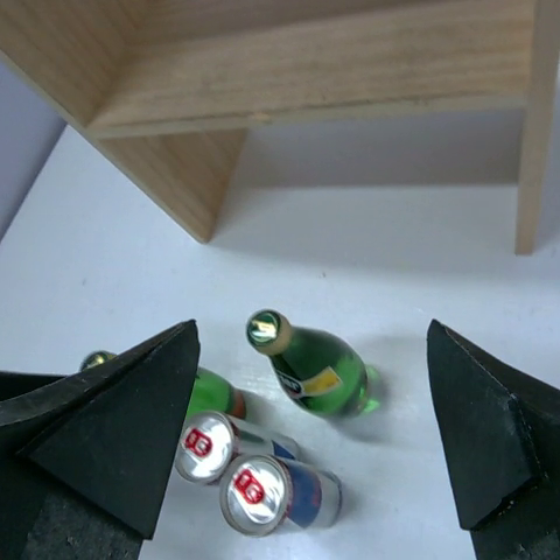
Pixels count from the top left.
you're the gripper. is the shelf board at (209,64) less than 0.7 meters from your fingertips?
yep
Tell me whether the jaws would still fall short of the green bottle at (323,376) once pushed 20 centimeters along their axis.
nope
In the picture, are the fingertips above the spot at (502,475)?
yep
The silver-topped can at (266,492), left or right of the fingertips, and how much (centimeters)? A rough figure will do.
left by 4 centimeters
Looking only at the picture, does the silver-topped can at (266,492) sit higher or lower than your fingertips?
lower
